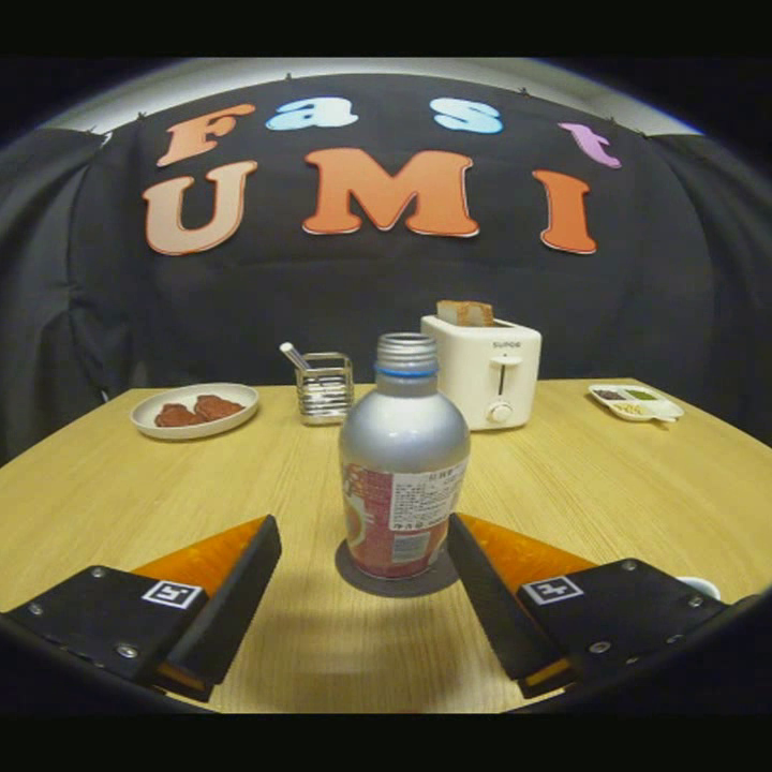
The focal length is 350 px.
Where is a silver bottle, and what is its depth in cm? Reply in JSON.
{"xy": [403, 450], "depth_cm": 16.4}
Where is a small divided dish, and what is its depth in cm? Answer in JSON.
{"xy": [635, 401], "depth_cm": 49.5}
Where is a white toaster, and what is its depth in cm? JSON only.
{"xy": [488, 370], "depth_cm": 44.1}
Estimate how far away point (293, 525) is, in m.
0.30
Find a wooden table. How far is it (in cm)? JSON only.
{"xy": [107, 494], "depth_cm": 32.2}
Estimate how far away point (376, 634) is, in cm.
17.7
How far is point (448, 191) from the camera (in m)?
0.64
